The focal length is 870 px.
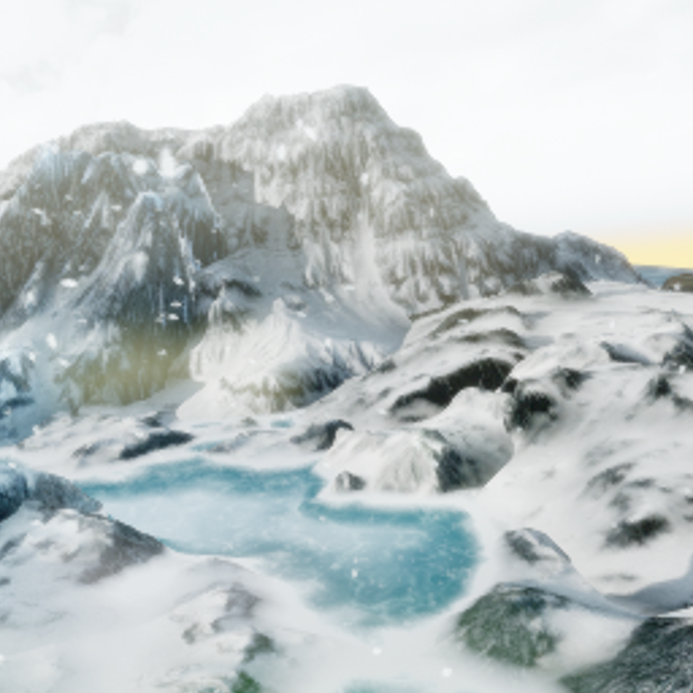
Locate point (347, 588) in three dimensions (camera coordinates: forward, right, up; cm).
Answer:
(744, -1, -211)

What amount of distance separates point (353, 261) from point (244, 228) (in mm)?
2631

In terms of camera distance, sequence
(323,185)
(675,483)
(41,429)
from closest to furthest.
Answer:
(675,483)
(41,429)
(323,185)

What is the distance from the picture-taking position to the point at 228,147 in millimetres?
22057

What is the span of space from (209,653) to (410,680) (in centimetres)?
137

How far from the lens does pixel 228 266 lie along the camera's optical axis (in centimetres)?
1838

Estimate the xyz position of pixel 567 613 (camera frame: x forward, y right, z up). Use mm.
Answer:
(5935, 1415, -1785)

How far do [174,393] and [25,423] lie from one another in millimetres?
2723

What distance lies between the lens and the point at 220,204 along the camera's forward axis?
20.7m

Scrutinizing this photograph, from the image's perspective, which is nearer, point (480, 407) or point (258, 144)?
point (480, 407)

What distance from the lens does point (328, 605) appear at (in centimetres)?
702

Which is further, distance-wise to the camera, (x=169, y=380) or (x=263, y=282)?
(x=263, y=282)

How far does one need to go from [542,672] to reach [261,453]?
6268 mm

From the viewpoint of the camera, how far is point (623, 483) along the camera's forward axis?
7.79m

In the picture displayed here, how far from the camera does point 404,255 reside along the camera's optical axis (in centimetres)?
1839

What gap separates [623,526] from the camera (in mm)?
7174

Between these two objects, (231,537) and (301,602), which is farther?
(231,537)

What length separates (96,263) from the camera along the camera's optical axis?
18.0 metres

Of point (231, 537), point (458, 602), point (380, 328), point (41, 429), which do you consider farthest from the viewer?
point (380, 328)

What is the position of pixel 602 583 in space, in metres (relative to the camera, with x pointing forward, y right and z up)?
(6.72, 1.83, -1.78)

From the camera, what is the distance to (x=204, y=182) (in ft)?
70.7

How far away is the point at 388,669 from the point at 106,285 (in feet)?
41.9

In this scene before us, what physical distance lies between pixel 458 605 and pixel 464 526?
1.86 meters
